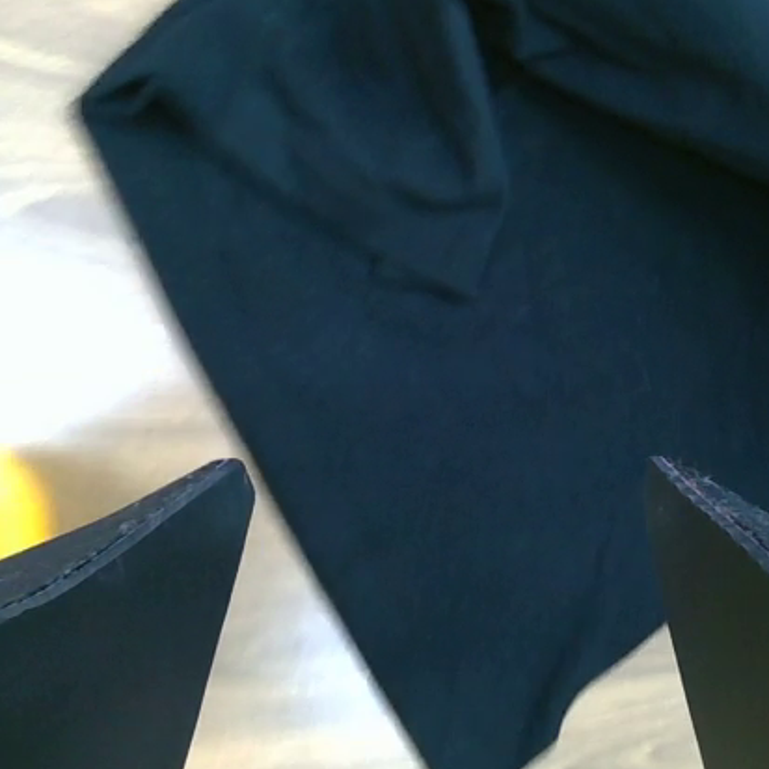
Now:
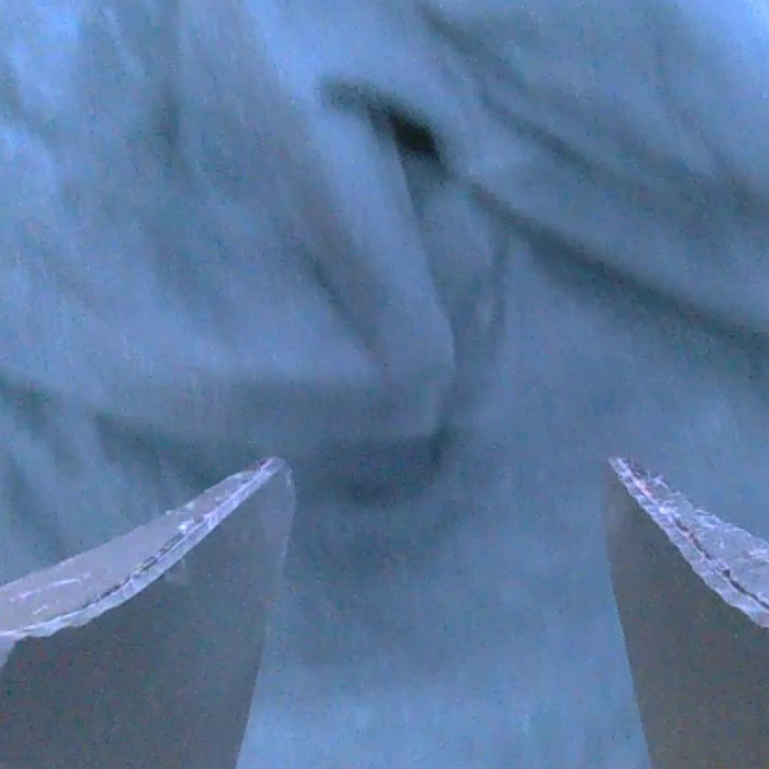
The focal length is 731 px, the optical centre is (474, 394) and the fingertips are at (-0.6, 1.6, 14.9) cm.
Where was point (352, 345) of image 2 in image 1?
[453, 172]
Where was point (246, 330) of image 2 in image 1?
[395, 150]
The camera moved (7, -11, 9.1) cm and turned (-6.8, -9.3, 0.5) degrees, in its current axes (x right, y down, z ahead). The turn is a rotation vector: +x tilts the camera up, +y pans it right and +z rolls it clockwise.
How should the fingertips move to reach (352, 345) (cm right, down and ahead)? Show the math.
Same point in image 1: (453, 172)
Lens distortion: small
Without the rotation = (453, 172) rotated by (6.8, 9.3, -0.5) degrees = (572, 70)
Shift in y = 70 - 345 = -275 px
Pixels from centre = 70 - 394 = -324 px
Depth = (focal length * move down - pixels from centre * move ahead) / shift = (731 * (-11) - (-324) * 9.1) / (-275) = (-8041 - (-2948.4)) / (-275) = -5092.6 / (-275) = 18.5 cm
Right of the camera = (x - centre x) * depth / focal length = (352 - 474) * 18.5 / 731 = -3.1 cm
Down from the camera = (y - centre y) * depth / focal length = (345 - 394) * 18.5 / 731 = -1.2 cm
From the fingertips = (right, down, depth) - fingertips = (-3.1, -1.2, 18.5) - (-0.6, 1.6, 14.9) = (-2.5, -2.8, 3.6) cm
Between the fingers? no
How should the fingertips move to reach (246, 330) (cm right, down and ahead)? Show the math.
Same point in image 1: (395, 150)
Lens distortion: small
Without the rotation = (395, 150) rotated by (6.8, 9.3, -0.5) degrees = (511, 51)
Shift in y = 51 - 330 = -279 px
Pixels from centre = 51 - 394 = -343 px
Depth = (focal length * move down - pixels from centre * move ahead) / shift = (731 * (-11) - (-343) * 9.1) / (-279) = (-8041 - (-3121.3)) / (-279) = -4919.7 / (-279) = 17.6 cm
Right of the camera = (x - centre x) * depth / focal length = (246 - 474) * 17.6 / 731 = -5.5 cm
Down from the camera = (y - centre y) * depth / focal length = (330 - 394) * 17.6 / 731 = -1.5 cm
From the fingertips = (right, down, depth) - fingertips = (-5.5, -1.5, 17.6) - (-0.6, 1.6, 14.9) = (-4.9, -3.1, 2.7) cm
Between the fingers? no
